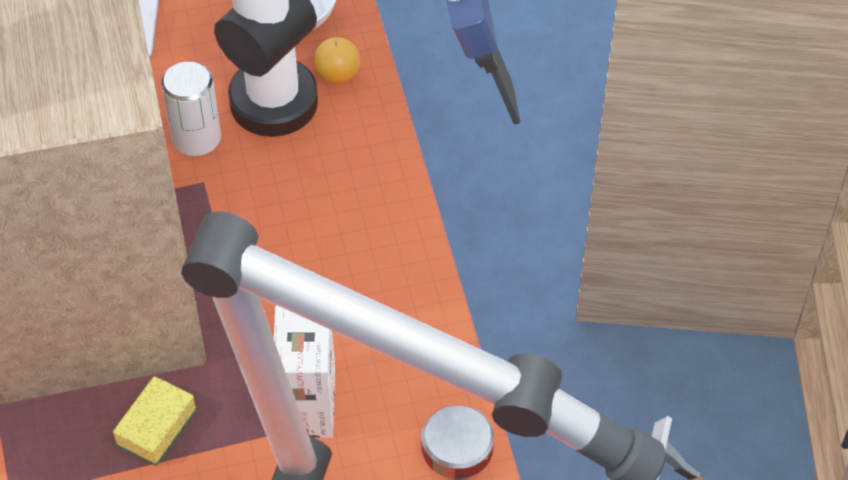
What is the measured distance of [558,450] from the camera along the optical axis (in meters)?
2.902

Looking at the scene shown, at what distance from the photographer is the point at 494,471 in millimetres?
2065

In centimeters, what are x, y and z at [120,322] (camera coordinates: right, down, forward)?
(-35.1, 9.6, 203.7)

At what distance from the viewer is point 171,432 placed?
206.6 centimetres

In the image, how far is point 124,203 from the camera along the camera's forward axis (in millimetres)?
1863

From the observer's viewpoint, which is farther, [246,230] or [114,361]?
[114,361]

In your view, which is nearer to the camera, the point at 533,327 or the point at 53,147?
the point at 53,147

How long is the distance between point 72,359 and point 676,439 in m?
1.197

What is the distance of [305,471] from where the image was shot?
6.116ft

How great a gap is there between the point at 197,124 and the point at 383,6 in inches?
49.45

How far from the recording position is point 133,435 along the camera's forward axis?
2050mm

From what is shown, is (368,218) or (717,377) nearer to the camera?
(368,218)

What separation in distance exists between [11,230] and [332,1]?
29.47 inches

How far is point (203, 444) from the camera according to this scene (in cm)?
208.5

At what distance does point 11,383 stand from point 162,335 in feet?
0.621

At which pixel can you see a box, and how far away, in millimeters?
(308, 369), 1971 millimeters

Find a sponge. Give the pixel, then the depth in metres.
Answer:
(155, 421), 2.061 metres

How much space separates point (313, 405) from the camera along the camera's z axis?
202.9 cm

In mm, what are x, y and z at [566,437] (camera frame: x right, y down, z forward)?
(133, 184, 1643)
